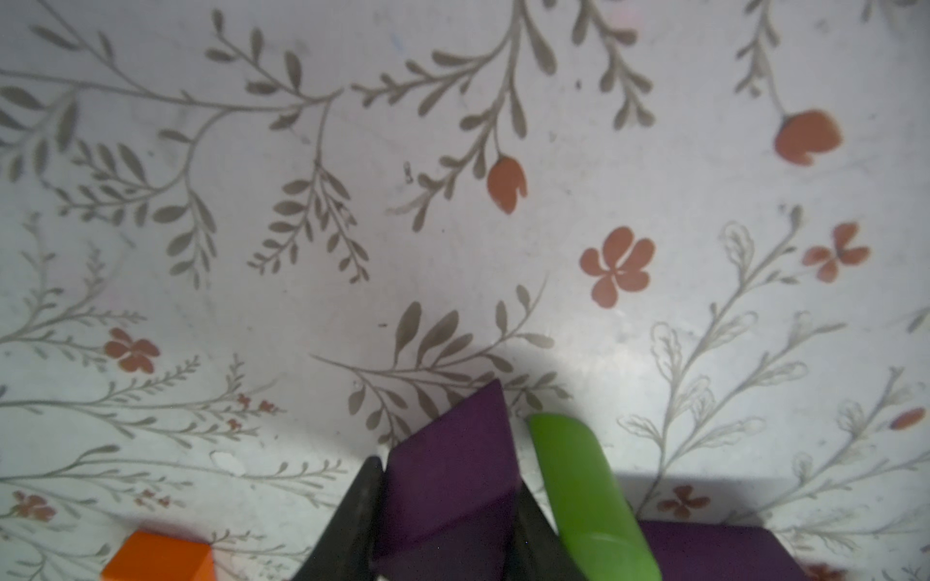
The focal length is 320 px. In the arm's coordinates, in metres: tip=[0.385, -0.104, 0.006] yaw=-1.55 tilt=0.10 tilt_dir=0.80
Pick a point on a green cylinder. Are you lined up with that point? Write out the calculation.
Green cylinder: at (602, 537)
Going straight down, the gripper lands at: (444, 461)
Offset right in the picture ≈ 0.036 m
Offset up in the picture ≈ 0.009 m, after correcting for the viewing angle (in raw pixels, the point is below the landing spot)
Picture right, in the arm's axes = (cos(yaw), sin(yaw)) = (cos(-1.55), sin(-1.55)) = (0.021, -1.000)
Picture up, in the arm's axes = (-sin(yaw), cos(yaw)) = (1.000, 0.021)
Move = offset right × picture right + offset up × picture up = 0.036 × (0.021, -1.000) + 0.009 × (1.000, 0.021) = (0.010, -0.036) m
Target = tip + move = (0.385, -0.104) + (0.010, -0.036) = (0.395, -0.140) m
Distance to move = √(0.010² + (-0.036)²) = 0.037 m
Lined up (within 0.02 m)? 0.037 ≥ 0.02, so no
